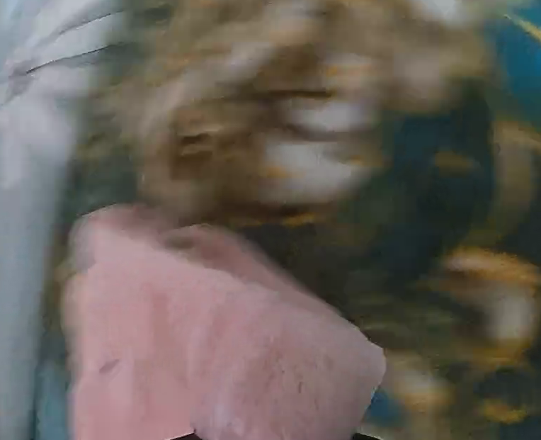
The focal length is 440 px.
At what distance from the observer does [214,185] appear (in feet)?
0.720

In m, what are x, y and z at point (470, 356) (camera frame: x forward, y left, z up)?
(0.120, -0.063, -0.041)

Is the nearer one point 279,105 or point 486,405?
point 486,405

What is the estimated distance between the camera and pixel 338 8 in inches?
6.83

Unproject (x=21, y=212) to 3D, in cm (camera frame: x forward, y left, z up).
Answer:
(35.7, 23.0, 1.4)

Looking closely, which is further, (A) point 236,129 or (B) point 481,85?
(A) point 236,129

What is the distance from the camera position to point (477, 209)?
0.411ft

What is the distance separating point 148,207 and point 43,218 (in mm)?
160

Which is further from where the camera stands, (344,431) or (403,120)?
(403,120)

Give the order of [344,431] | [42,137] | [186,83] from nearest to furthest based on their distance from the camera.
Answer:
[344,431] < [186,83] < [42,137]

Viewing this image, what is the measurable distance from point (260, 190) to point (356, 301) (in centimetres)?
6.9

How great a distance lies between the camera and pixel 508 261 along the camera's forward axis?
116mm

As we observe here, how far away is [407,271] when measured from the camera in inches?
5.55

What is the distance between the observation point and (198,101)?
23.8 cm

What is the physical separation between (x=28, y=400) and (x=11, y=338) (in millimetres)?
85

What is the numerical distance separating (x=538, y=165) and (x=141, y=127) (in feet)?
0.792

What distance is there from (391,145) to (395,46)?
0.133 ft

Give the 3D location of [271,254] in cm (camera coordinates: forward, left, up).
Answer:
(18.7, 0.0, -1.5)

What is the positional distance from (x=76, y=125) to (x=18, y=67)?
158 mm

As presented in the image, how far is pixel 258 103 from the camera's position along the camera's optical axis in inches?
7.98

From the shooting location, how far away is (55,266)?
0.379 meters

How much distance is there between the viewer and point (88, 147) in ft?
1.128

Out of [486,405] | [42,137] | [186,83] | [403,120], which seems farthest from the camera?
[42,137]
